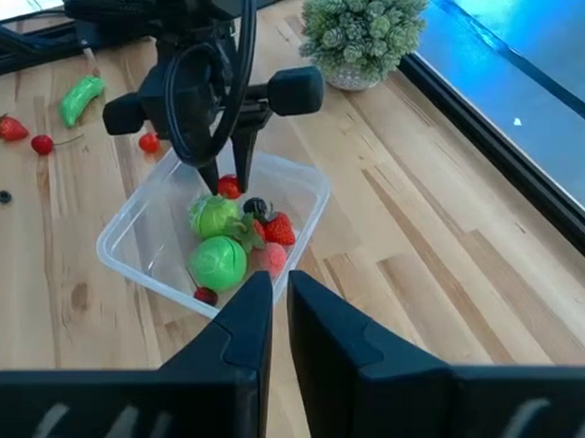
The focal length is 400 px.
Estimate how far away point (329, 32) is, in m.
0.469
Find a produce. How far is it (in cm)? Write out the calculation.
Pixel: (219, 259)
Endpoints: (199, 284), (238, 244)
Apparent size = sqrt((238 - 199)^2 + (284 - 244)^2) = 56 px
Physical size: about 5.3 cm
Depth = focal length * physical size / apparent size = 400 * 5.3 / 56 = 37.9 cm
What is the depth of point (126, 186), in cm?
48.9
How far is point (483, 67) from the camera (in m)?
2.018
